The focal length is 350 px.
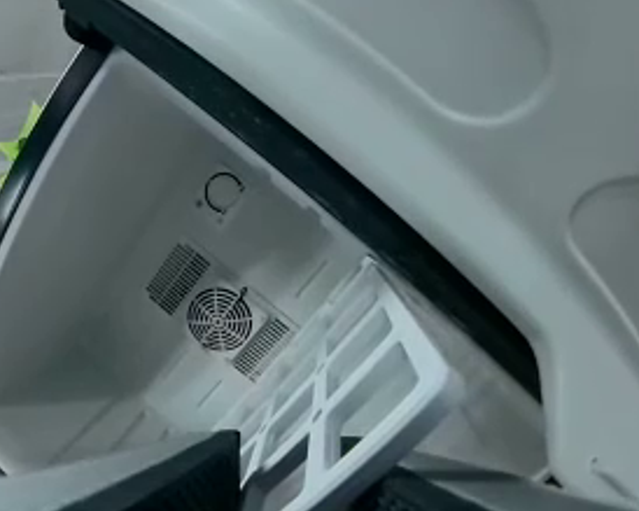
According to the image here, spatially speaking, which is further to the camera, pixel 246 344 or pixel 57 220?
pixel 246 344

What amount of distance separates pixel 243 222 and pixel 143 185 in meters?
0.12

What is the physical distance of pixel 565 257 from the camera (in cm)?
9.8

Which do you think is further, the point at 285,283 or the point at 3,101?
the point at 3,101

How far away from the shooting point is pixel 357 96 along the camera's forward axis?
100mm

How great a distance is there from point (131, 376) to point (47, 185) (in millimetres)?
329

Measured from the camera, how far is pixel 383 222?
5.02 inches

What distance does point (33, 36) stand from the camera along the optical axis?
85.31 inches

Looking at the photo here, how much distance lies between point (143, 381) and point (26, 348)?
168mm

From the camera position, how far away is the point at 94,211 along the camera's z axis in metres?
0.27

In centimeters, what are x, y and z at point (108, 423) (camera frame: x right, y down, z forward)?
(-25.8, 20.6, 36.3)

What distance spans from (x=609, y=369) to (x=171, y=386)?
0.47 meters

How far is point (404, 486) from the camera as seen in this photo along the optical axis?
0.07 meters

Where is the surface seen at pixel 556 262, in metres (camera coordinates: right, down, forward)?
(0.074, 0.002, 0.100)

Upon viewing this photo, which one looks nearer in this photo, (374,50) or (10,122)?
(374,50)

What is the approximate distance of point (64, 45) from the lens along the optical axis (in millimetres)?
2526

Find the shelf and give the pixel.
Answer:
(343, 388)

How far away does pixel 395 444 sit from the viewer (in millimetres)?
70
